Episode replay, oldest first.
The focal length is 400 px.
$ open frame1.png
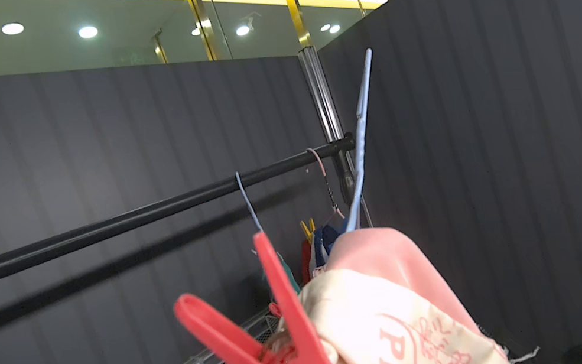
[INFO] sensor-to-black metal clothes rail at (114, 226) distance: 16.6 inches.
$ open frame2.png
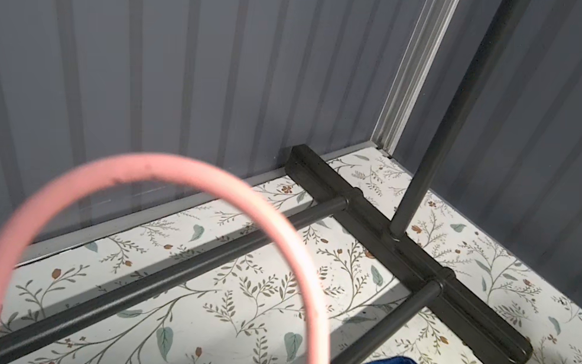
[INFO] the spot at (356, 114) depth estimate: 27.8 inches.
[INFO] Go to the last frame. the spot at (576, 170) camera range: 22.1 inches.
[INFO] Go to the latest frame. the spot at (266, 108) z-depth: 21.6 inches.
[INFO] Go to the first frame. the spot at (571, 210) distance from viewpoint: 27.2 inches.
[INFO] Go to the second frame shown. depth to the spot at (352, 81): 25.3 inches.
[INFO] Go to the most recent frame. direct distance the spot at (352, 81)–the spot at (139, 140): 13.5 inches.
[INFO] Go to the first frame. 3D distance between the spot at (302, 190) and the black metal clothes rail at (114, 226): 21.3 inches.
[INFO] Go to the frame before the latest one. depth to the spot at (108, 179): 25.2 inches.
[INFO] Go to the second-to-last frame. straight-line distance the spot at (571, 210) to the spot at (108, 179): 31.3 inches.
